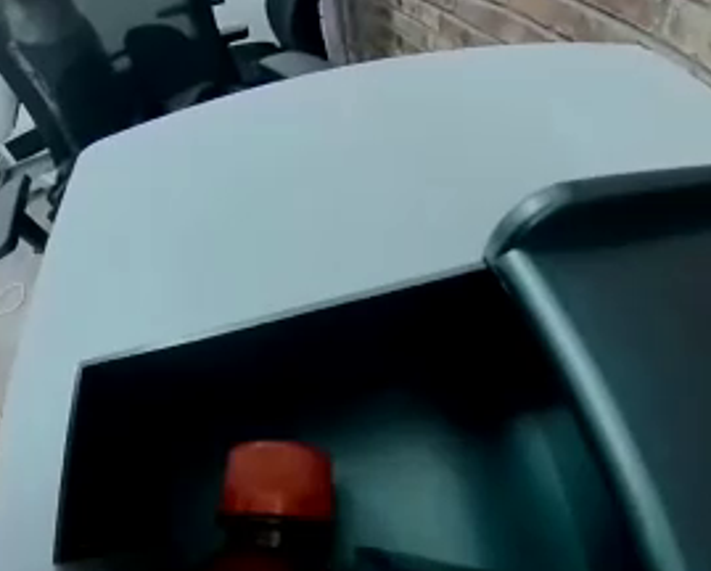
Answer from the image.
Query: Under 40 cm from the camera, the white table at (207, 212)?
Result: Yes
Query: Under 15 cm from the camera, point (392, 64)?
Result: No
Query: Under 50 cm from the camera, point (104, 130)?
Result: No
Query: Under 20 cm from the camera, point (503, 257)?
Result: Yes
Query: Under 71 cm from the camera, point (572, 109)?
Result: Yes
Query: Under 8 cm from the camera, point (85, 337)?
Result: No
